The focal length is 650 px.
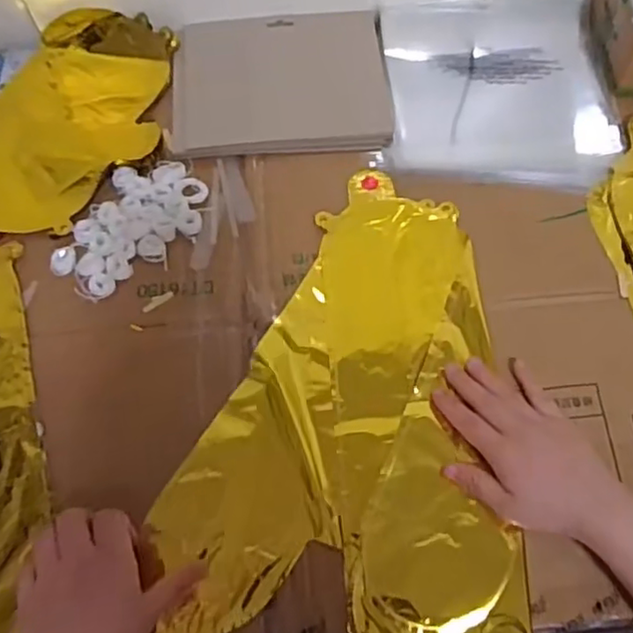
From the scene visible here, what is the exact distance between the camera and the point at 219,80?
644 mm

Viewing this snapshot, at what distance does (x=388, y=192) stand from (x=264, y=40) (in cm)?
22.3

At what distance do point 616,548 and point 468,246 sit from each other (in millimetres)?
261

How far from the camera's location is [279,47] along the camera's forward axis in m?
0.66

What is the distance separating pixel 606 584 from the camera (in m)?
0.45

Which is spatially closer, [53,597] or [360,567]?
[53,597]

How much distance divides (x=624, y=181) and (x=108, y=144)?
1.558ft

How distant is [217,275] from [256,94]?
197 millimetres

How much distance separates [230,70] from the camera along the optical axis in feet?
2.14

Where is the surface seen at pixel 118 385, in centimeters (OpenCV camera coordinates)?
(-15.5, 5.5, 51.9)

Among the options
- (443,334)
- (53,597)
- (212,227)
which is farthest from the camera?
(212,227)

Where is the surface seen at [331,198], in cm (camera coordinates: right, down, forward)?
(1.4, -10.5, 58.2)

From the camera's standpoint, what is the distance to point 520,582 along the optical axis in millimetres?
445

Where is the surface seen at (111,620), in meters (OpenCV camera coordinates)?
(-0.122, 0.182, 0.393)

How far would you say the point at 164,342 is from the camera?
53.3 centimetres

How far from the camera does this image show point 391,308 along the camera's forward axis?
0.53 metres

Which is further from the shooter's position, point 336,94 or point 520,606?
point 336,94

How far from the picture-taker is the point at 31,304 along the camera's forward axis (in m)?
0.55

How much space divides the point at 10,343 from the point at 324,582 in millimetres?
311

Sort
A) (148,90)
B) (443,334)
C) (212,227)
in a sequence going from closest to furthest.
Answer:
(443,334) → (212,227) → (148,90)

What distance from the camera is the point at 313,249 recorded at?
22.22 inches

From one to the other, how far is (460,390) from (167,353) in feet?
0.77

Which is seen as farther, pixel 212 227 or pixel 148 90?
pixel 148 90
